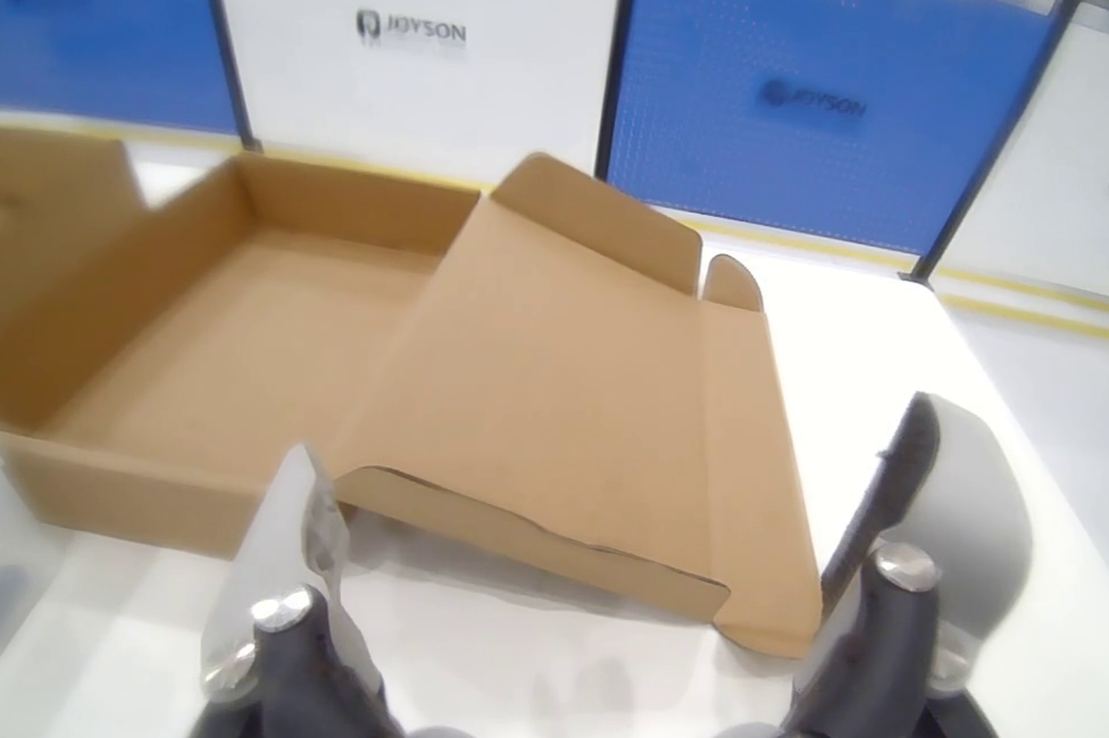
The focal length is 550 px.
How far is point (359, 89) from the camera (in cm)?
207.0
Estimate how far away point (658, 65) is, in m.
1.947
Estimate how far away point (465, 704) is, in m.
0.246
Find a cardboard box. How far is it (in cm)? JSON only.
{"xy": [514, 374], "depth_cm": 33.3}
